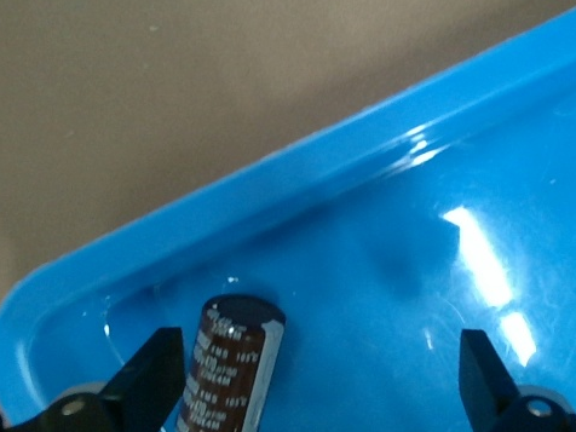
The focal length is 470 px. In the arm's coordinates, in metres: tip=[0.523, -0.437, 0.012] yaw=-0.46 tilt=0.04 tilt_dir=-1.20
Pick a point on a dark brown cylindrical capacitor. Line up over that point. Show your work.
Dark brown cylindrical capacitor: at (241, 327)
Where the gripper would land: (323, 334)
Offset right in the picture ≈ -0.025 m
Offset up in the picture ≈ 0.015 m
Picture right, in the arm's axes = (cos(yaw), sin(yaw)) = (cos(-0.46), sin(-0.46)) = (0.896, -0.444)
Picture up, in the arm's axes = (-sin(yaw), cos(yaw)) = (0.444, 0.896)
Move = offset right * picture right + offset up * picture up = -0.025 * (0.896, -0.444) + 0.015 * (0.444, 0.896) = (-0.016, 0.025) m
New position = tip + move = (0.523, -0.437) + (-0.016, 0.025) = (0.507, -0.412) m
Distance to move = sqrt((-0.016)^2 + 0.025^2) = 0.030 m
Lined up to begin with (within 0.02 m)? 0.030 >= 0.02, so no
